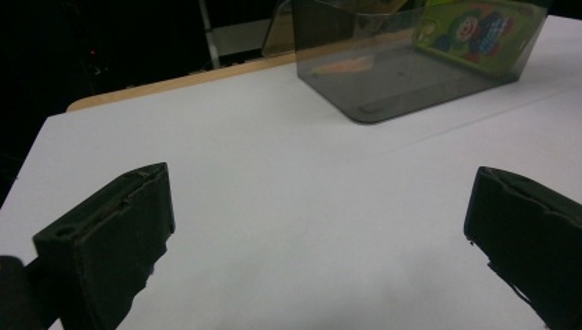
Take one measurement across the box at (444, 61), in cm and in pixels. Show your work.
Physical span: about 25.5 cm
Edges: (297, 61), (526, 61)
Span in pixels = 526 - 297 = 229 px
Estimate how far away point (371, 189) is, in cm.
22.2
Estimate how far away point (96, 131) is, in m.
0.32
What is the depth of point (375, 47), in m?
0.24
